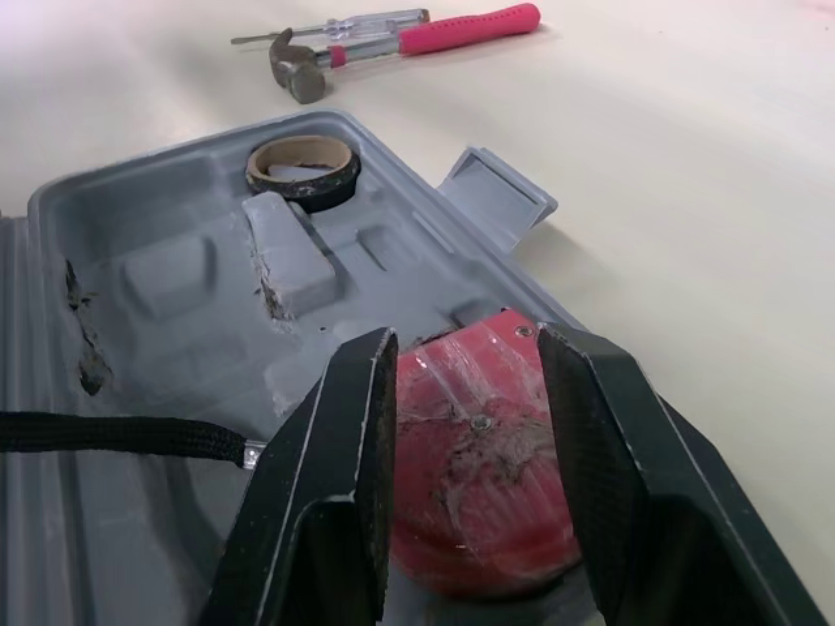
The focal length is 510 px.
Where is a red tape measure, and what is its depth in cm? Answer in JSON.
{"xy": [484, 483], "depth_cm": 10.4}
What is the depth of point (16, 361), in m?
0.142
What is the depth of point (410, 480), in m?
0.106
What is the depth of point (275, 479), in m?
0.061
